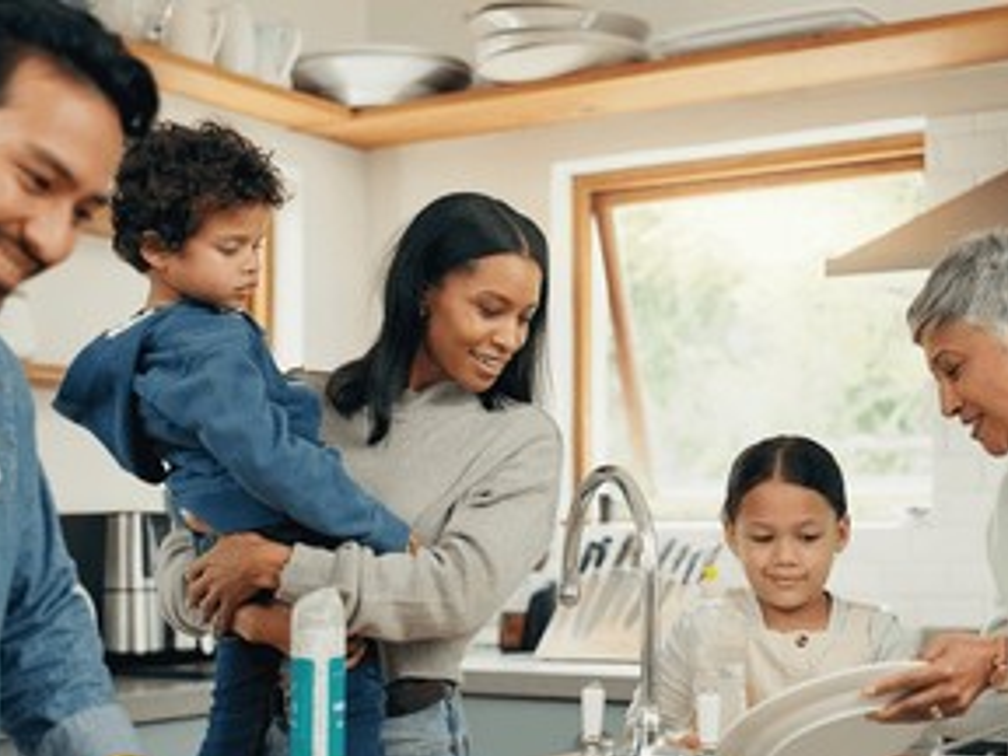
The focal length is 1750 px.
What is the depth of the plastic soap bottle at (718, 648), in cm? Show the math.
Edges: (718, 572), (712, 745)
Real span ~ 25.9 cm
Span in the image = sqrt((718 - 712)**2 + (745 - 572)**2) = 173 px
Depth = focal length * real span / span in the image = 1750 * 25.9 / 173 = 262.0 cm
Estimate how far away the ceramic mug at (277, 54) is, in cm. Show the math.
Edges: (277, 22), (277, 85)
Real span ~ 15.8 cm
Span in the image = 85 - 22 = 63 px
Depth = focal length * real span / span in the image = 1750 * 15.8 / 63 = 438.9 cm
